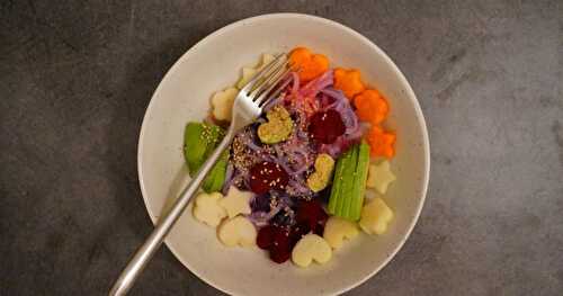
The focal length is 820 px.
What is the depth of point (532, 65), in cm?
66.2
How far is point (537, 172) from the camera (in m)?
0.668
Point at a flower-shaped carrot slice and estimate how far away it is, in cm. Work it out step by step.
Location: (309, 63)
Opposite edges: (289, 54), (325, 71)
Apparent span = √((325 − 289)² + (71 − 54)²) = 40 px
Actual span ≈ 2.9 cm
Depth = focal length × actual span ÷ apparent span = 820 × 2.9 ÷ 40 = 59.5 cm
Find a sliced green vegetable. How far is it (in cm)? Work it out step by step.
Location: (349, 182)
Opposite edges: (342, 216), (358, 144)
Apparent span = √((358 − 342)² + (216 − 144)²) = 74 px
Actual span ≈ 5.4 cm
Depth = focal length × actual span ÷ apparent span = 820 × 5.4 ÷ 74 = 59.8 cm
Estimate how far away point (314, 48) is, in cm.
61.4
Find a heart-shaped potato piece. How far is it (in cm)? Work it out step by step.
Location: (238, 232)
Opposite edges: (219, 231), (256, 233)
Apparent span = √((256 − 219)² + (233 − 231)²) = 37 px
Actual span ≈ 2.8 cm
Depth = focal length × actual span ÷ apparent span = 820 × 2.8 ÷ 37 = 62.1 cm
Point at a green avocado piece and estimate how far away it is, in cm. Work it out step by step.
Location: (359, 181)
Opposite edges: (355, 220), (365, 143)
Apparent span = √((365 − 355)² + (220 − 143)²) = 78 px
Actual span ≈ 5.6 cm
Depth = focal length × actual span ÷ apparent span = 820 × 5.6 ÷ 78 = 58.9 cm
